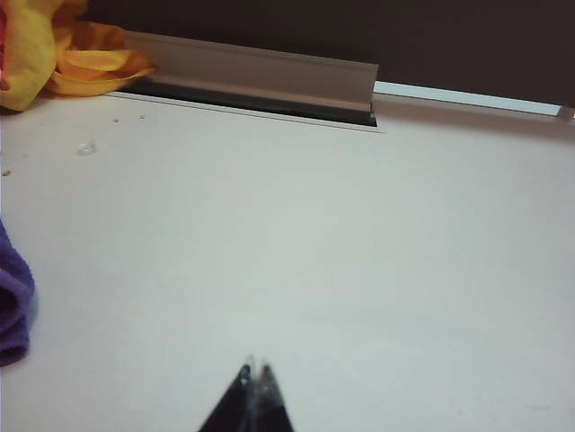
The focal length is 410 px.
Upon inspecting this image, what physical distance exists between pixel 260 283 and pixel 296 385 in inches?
3.18

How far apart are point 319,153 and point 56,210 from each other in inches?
10.47

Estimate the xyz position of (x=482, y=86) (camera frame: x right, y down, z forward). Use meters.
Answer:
(0.287, -0.199, 0.627)

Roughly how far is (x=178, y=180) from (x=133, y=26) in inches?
14.06

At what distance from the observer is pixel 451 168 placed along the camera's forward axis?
0.47 m

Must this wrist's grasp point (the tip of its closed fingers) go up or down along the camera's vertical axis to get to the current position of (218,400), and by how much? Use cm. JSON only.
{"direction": "down", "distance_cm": 5.9}

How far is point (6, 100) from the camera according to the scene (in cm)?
44.3

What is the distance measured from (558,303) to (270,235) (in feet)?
0.74

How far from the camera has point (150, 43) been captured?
58.9 centimetres

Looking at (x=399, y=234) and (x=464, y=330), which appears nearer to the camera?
(x=464, y=330)

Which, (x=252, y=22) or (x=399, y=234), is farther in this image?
(x=252, y=22)

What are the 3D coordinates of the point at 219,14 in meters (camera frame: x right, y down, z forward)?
(-0.109, -0.292, 0.592)

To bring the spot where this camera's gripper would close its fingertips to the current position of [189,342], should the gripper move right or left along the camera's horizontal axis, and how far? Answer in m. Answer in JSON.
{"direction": "left", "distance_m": 0.054}

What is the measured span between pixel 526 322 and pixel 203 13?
561 millimetres

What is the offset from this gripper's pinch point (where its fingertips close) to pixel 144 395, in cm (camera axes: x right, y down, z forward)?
(-7.1, 5.6, 12.2)

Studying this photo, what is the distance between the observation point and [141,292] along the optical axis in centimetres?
27.3

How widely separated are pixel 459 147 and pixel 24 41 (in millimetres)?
523

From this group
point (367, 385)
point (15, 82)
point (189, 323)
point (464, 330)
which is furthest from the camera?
point (15, 82)

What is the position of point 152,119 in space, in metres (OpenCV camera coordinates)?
(-0.170, -0.116, 0.487)

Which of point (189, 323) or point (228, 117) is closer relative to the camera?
point (189, 323)

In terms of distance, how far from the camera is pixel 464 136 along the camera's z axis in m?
0.55

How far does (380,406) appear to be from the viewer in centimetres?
22.6

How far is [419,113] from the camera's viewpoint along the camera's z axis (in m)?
0.60

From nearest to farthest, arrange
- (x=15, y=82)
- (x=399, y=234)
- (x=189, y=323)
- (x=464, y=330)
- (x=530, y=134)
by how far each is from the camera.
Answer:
(x=189, y=323), (x=464, y=330), (x=399, y=234), (x=15, y=82), (x=530, y=134)

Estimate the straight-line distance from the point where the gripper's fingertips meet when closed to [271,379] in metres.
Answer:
0.15

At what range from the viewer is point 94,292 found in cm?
26.9

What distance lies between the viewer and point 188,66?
60.1 centimetres
